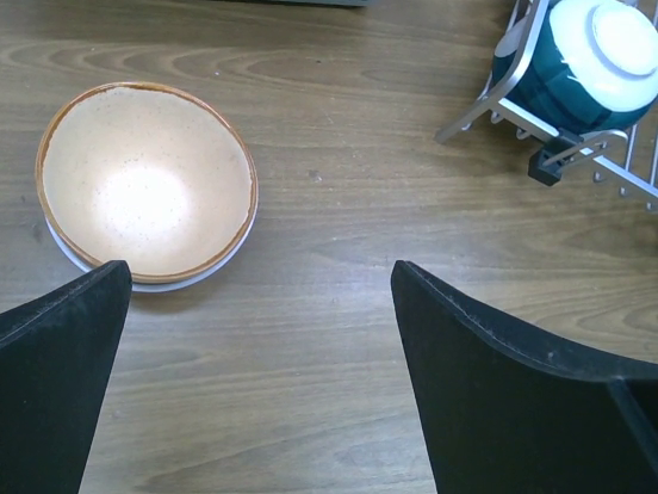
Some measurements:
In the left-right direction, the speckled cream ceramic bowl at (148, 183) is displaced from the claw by 7.7 cm to the left.
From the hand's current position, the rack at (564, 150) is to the right.
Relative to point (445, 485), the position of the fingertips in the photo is higher.
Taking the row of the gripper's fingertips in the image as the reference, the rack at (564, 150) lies above it.
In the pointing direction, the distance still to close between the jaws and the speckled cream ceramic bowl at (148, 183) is 12.3 cm.
